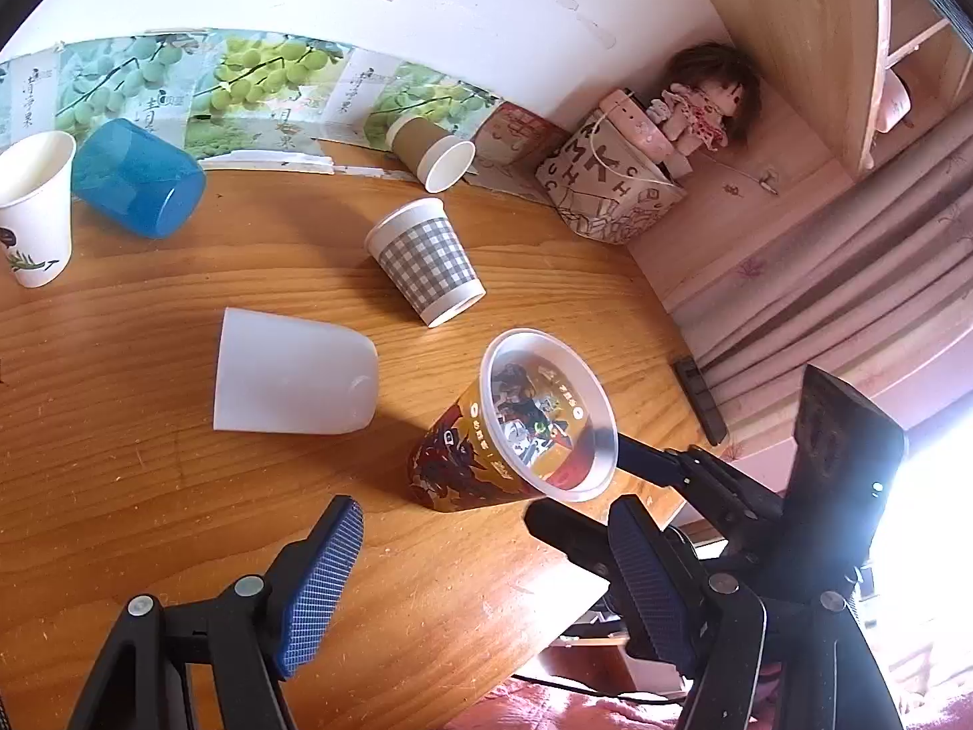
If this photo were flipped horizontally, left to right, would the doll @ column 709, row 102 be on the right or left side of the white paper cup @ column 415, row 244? Left.
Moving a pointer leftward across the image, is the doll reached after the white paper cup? No.
